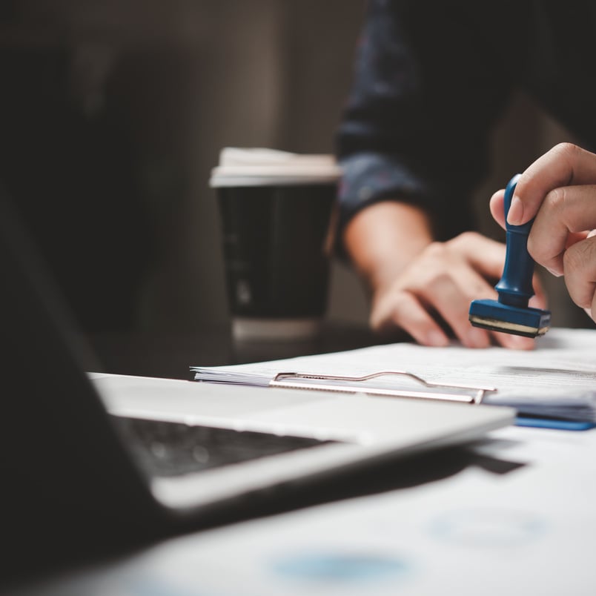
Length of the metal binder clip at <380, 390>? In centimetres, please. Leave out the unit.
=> 10.9
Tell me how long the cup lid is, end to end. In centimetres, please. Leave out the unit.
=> 8.9
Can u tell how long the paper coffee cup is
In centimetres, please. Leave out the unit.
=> 13.1
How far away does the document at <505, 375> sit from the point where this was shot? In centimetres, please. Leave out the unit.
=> 64.2
